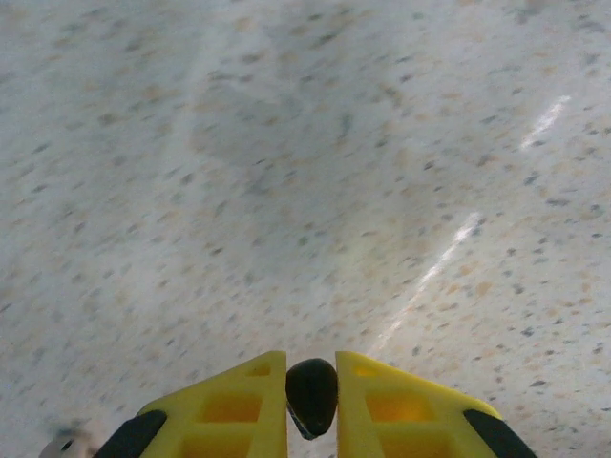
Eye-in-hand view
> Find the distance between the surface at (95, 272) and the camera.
~11.5 centimeters.
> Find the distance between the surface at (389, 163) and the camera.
~9.6 centimeters.
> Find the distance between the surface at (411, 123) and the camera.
~9.2 centimeters.
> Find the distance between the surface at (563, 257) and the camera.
~10.5 centimeters.
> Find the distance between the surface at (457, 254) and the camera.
~10.6 centimeters.
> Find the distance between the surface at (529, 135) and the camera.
~9.2 centimeters.
